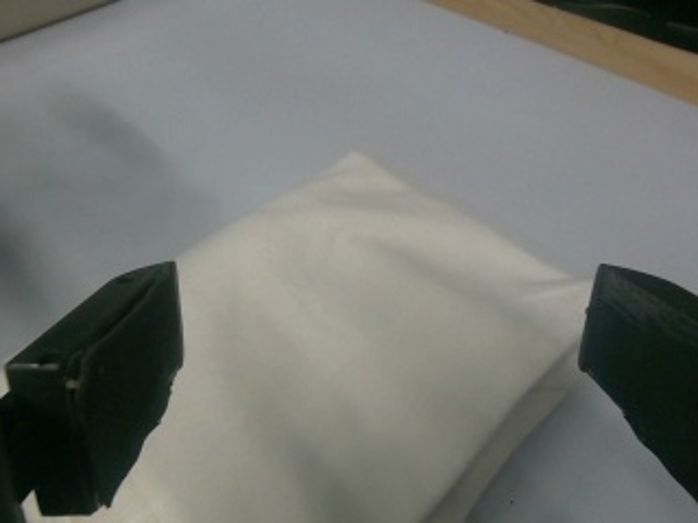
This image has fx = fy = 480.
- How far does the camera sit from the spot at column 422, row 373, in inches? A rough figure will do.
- 5 inches
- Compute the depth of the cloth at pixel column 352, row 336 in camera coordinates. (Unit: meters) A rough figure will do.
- 0.15 meters
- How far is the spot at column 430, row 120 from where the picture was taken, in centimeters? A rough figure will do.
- 27 centimeters
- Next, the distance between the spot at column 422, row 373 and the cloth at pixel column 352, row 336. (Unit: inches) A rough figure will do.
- 1 inch
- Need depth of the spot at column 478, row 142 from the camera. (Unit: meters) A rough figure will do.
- 0.25 meters
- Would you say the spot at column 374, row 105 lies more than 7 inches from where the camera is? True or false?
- true
